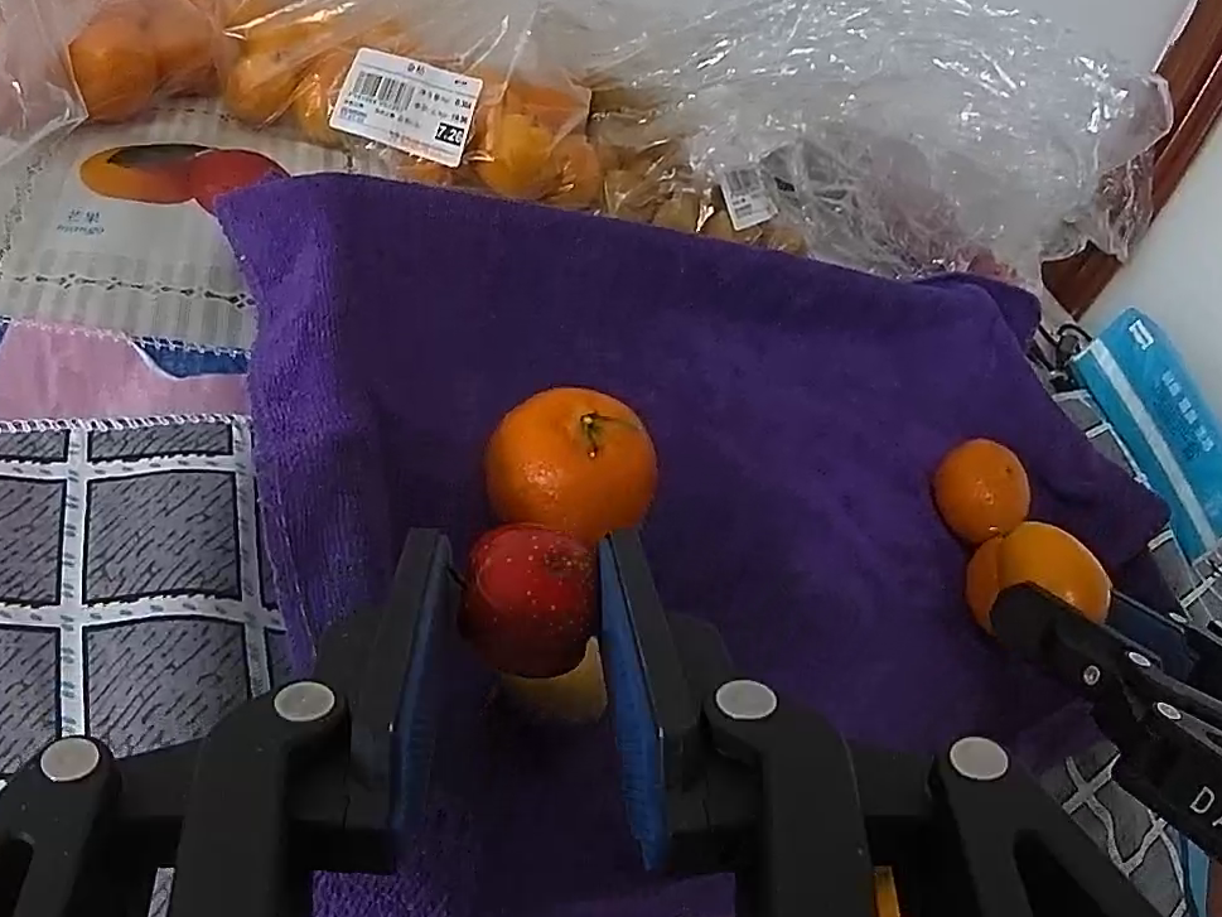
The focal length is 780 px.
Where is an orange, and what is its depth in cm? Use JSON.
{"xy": [571, 462], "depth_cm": 17.3}
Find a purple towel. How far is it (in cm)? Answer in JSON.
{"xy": [802, 399], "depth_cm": 28.3}
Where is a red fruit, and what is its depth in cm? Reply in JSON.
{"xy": [530, 587], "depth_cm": 10.9}
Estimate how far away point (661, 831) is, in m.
0.065
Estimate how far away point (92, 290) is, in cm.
20.2
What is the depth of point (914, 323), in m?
0.331
